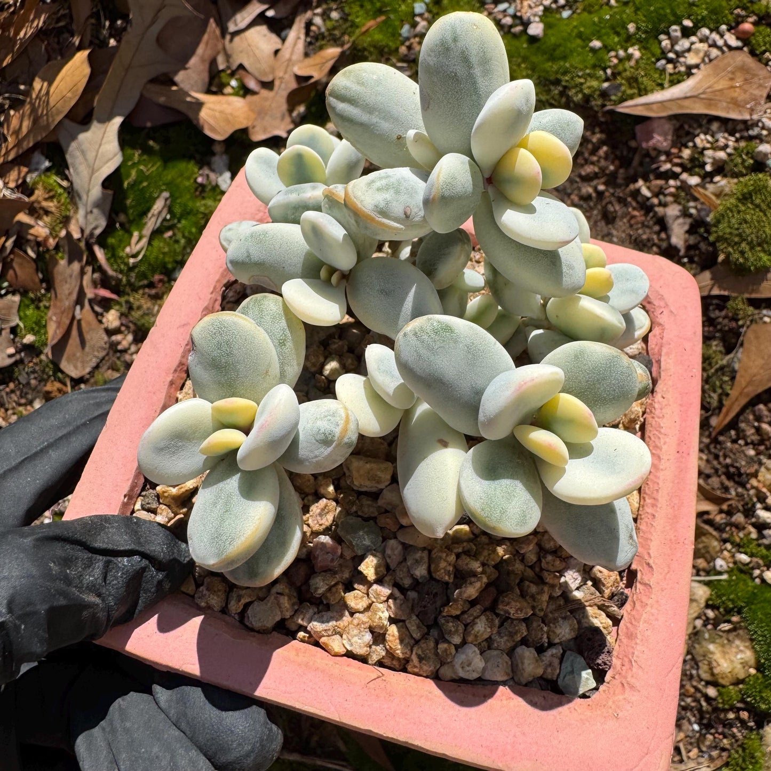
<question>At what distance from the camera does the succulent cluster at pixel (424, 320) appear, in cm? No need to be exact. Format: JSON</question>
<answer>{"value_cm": 20}</answer>
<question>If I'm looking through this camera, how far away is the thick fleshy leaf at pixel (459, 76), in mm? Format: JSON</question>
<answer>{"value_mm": 198}</answer>
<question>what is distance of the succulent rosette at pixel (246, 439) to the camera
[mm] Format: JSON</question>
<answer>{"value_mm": 202}</answer>
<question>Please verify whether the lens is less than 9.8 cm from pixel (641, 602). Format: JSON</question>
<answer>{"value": false}</answer>
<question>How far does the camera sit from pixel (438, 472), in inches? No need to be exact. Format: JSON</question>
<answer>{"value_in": 8}</answer>
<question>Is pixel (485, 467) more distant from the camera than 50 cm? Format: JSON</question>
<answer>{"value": false}</answer>
